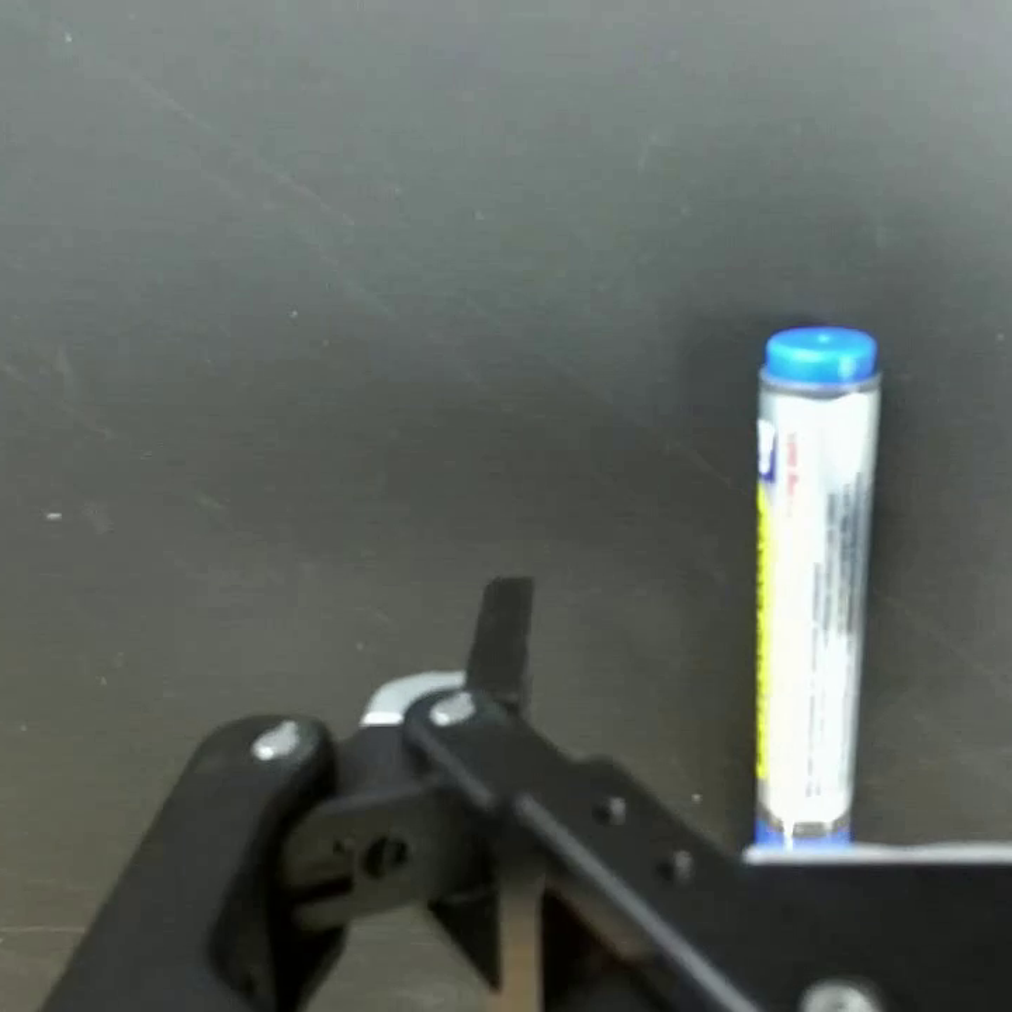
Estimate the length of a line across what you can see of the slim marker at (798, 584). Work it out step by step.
Physical size ~ 1.8 cm
Edges: (758, 582), (866, 590)
Size in pixels = sqrt((866 - 758)**2 + (590 - 582)**2) = 108 px
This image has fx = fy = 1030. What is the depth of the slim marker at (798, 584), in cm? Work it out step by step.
Depth = focal length * physical size / size in pixels = 1030 * 1.8 / 108 = 17.2 cm
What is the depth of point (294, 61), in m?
0.165
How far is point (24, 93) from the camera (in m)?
0.171
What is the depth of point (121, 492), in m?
0.199
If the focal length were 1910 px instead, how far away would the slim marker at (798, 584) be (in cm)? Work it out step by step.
Depth = focal length * physical size / size in pixels = 1910 * 1.8 / 108 = 31.8 cm
